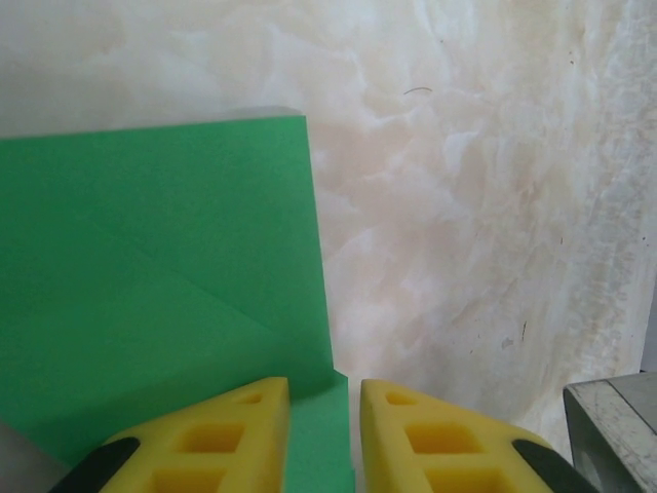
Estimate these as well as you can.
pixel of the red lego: Not found
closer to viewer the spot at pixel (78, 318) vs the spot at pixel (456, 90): The spot at pixel (78, 318)
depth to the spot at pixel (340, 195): 99mm
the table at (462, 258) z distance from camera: 146mm
